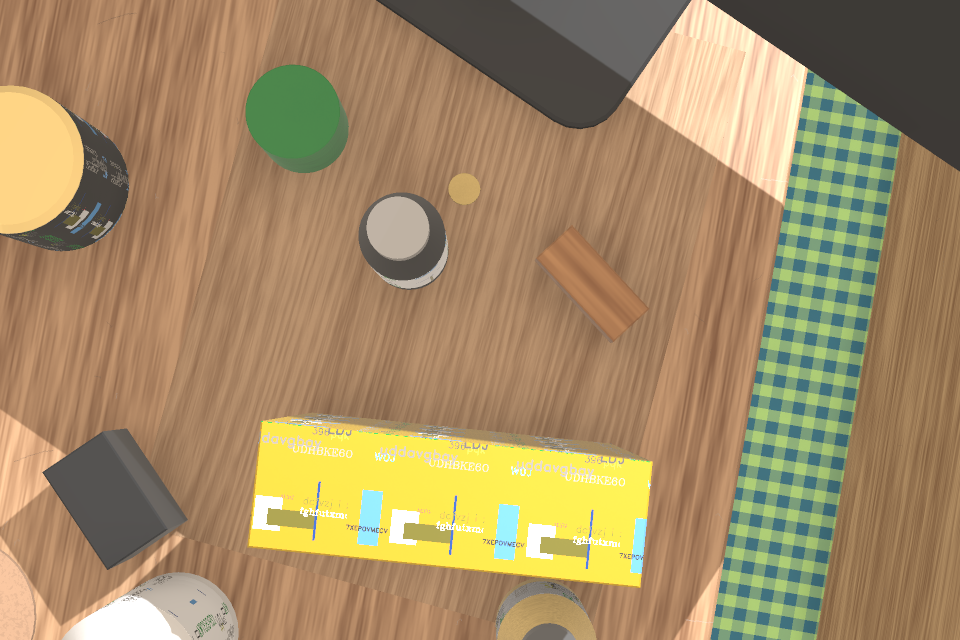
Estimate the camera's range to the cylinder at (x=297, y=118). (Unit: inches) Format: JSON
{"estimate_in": 33}

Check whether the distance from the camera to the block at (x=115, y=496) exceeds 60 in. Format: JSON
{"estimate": false}

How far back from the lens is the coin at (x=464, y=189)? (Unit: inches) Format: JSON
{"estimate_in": 35}

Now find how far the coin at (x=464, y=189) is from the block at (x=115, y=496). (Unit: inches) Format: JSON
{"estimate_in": 10}

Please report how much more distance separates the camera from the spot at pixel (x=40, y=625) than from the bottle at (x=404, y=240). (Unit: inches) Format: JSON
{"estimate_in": 5}

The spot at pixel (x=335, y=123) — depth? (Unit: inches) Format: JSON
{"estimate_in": 33}

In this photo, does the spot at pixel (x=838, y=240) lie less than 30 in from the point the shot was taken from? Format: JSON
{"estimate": false}

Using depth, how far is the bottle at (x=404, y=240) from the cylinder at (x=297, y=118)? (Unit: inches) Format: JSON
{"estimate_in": 5}

